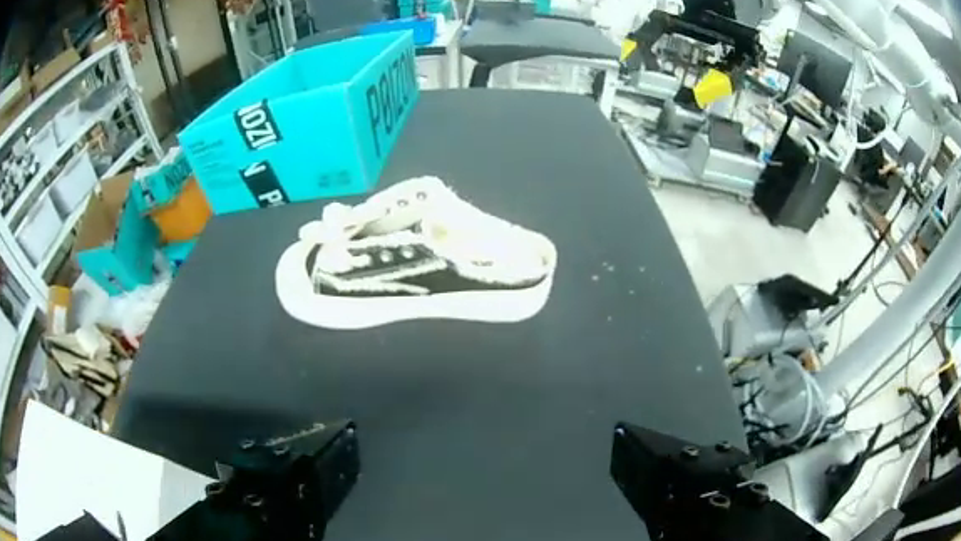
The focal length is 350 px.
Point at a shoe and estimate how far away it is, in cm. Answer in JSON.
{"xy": [412, 253], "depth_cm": 24.8}
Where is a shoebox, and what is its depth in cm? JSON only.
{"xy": [308, 129], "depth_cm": 34.1}
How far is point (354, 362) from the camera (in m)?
0.289
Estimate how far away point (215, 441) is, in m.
0.234
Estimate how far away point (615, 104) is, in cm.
241.7
